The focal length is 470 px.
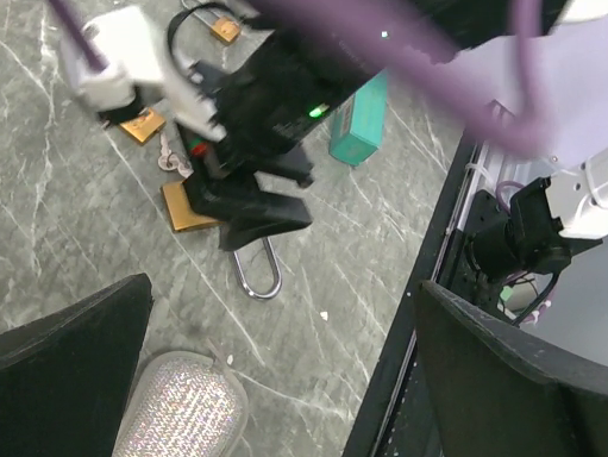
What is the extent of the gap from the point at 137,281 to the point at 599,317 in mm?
708

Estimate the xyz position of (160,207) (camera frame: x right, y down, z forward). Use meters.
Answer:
(-0.132, -0.019, 0.426)

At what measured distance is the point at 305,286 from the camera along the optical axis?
1.526 feet

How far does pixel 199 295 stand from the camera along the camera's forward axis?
1.355ft

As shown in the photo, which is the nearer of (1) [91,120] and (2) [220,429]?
(2) [220,429]

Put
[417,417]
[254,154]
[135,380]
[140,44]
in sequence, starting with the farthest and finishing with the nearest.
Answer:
1. [417,417]
2. [135,380]
3. [254,154]
4. [140,44]

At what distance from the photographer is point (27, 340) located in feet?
0.296

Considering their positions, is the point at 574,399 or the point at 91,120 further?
the point at 91,120

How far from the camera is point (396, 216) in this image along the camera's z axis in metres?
0.556

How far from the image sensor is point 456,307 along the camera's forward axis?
11.4 cm

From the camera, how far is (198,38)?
20.51 inches

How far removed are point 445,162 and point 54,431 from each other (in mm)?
608

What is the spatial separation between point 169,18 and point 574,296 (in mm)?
634

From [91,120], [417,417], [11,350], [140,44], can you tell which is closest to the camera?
[11,350]

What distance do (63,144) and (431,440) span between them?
44.8 centimetres

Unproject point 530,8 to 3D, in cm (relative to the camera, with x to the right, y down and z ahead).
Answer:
(9.1, -8.8, 18.7)

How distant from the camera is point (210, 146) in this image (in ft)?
0.830

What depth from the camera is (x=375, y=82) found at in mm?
552

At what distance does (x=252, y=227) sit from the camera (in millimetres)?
319

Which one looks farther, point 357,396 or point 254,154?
point 357,396

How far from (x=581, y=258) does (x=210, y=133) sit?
643 mm

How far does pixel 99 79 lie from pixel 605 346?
706 mm

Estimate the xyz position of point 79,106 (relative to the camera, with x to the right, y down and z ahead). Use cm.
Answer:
(-20.8, -11.3, 42.8)
